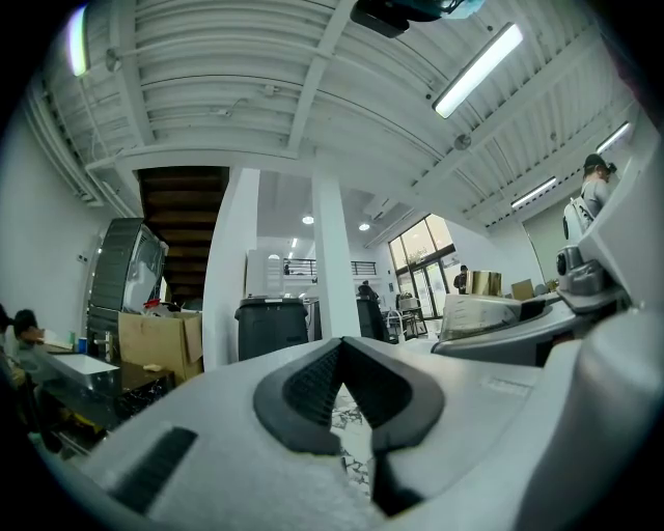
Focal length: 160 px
point <214, 139> observed depth (m):
1.05
camera-to-point <349, 117> distance (m):
1.21
point <385, 252> z-depth (m):
7.32
depth reading for point <404, 210> (m):
5.60
depth at point <388, 291> (m):
6.65
depth excess of point <429, 257> over point <319, 213> (m):
4.52
